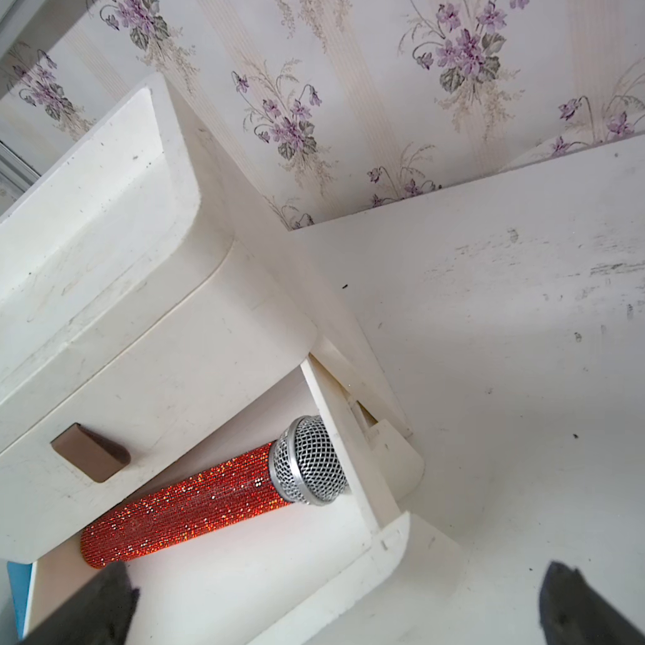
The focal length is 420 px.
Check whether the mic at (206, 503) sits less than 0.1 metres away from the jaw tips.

nope

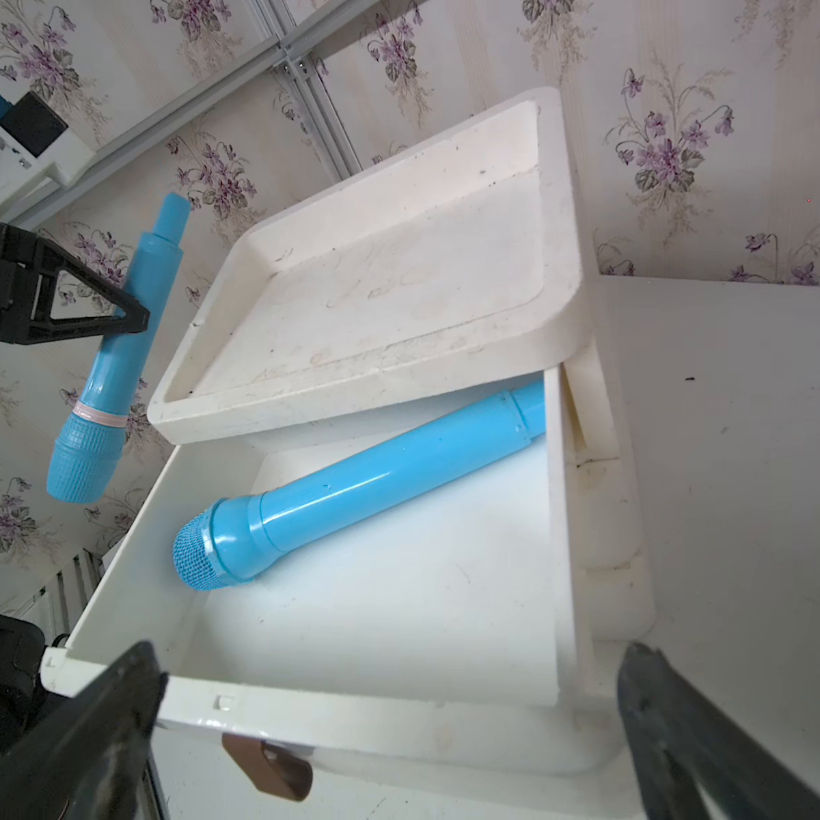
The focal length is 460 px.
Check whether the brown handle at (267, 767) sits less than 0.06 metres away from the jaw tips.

nope

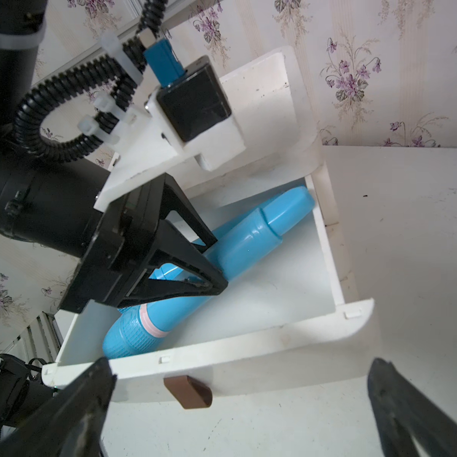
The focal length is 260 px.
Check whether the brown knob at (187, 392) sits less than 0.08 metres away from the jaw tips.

nope

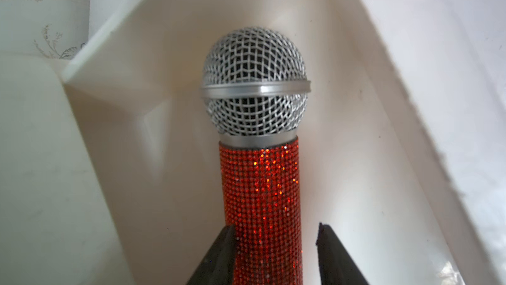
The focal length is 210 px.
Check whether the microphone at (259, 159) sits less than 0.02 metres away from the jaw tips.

nope

